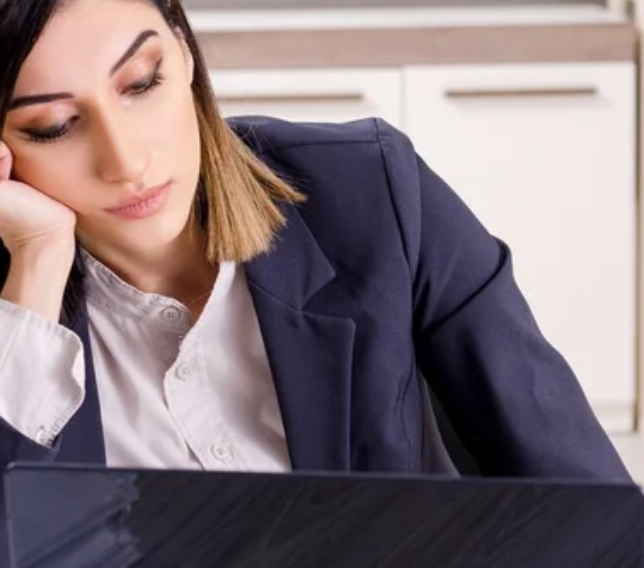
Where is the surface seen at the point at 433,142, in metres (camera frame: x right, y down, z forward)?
(0.23, -0.29, 3.66)

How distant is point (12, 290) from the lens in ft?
4.82

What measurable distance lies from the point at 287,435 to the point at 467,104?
2.23 metres

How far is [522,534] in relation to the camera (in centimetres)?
81

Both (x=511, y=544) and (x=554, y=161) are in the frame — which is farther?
(x=554, y=161)

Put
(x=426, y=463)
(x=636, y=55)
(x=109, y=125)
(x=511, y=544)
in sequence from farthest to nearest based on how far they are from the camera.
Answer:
(x=636, y=55) > (x=426, y=463) > (x=109, y=125) > (x=511, y=544)

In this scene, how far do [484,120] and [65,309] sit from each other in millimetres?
2229

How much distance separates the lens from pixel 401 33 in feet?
11.8

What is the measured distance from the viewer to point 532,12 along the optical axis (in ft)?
12.8

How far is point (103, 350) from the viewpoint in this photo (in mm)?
1560

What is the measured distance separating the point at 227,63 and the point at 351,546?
284cm

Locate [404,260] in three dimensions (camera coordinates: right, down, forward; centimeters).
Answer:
(7, -2, 153)

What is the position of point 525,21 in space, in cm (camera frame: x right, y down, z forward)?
(42, -54, 364)

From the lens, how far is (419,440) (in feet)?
5.13

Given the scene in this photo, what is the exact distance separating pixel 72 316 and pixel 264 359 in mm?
175

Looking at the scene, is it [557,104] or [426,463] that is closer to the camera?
[426,463]

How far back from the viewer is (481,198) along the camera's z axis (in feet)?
12.1

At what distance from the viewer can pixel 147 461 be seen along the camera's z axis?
1.53m

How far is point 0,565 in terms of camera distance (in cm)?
139

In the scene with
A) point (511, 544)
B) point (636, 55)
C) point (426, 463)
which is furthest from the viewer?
point (636, 55)

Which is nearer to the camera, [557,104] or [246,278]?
[246,278]

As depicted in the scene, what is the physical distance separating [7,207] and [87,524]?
64cm

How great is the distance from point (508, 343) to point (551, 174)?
225cm
